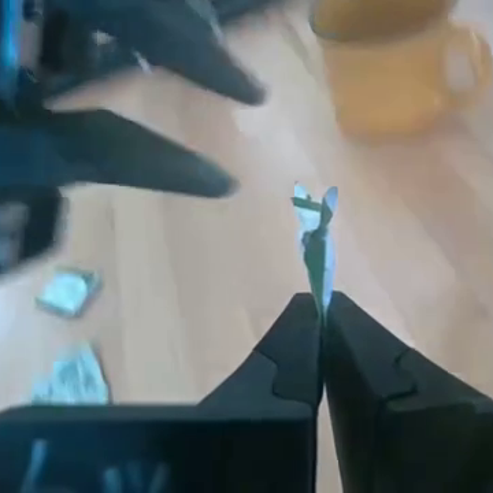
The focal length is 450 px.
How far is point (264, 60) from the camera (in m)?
0.519
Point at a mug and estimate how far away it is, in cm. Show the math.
Location: (389, 66)
Edge pixels: (327, 71), (492, 61)
Span in the image = sqrt((492 - 327)^2 + (71 - 61)^2) = 165 px
Physical span ≈ 12.1 cm
Depth = focal length * physical span / span in the image = 450 * 12.1 / 165 = 33.0 cm
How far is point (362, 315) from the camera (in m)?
0.091
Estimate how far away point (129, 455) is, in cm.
3.4
